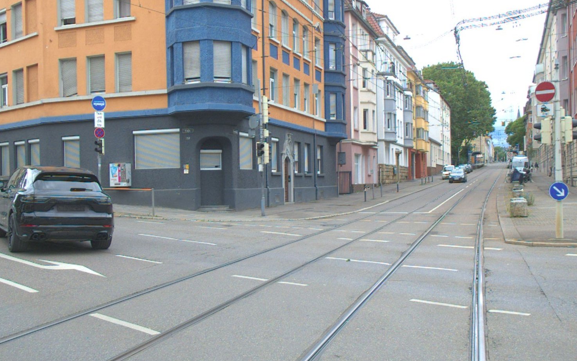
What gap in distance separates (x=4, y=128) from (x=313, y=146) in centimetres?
1849

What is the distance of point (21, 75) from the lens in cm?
3291

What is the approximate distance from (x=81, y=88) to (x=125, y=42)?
3.16 metres

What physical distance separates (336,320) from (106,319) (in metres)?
2.65

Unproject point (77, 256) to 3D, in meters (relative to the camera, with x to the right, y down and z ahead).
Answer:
(-4.09, 1.40, 12.09)

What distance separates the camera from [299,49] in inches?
1515

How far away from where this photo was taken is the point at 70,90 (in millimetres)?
30535

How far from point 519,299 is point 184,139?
21.6m

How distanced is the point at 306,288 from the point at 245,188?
20721 millimetres

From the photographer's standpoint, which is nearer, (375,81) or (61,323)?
(61,323)

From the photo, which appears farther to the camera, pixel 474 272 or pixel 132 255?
pixel 132 255

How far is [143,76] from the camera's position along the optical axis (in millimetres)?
28927

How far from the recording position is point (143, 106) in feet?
95.0

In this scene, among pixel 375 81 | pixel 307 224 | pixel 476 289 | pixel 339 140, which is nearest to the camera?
pixel 476 289

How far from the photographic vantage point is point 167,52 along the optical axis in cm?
2853

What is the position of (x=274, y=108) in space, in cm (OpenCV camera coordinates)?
(-77, -370, 3405)

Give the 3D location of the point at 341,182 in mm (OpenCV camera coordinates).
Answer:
(4274, 155, 51061)

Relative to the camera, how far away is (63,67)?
30.6 meters

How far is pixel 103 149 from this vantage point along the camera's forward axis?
25.3m

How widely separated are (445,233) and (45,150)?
21.3 m

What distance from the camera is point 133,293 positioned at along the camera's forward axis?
28.7 feet

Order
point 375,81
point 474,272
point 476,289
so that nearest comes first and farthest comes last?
point 476,289
point 474,272
point 375,81

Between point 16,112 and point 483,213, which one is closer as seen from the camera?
point 483,213
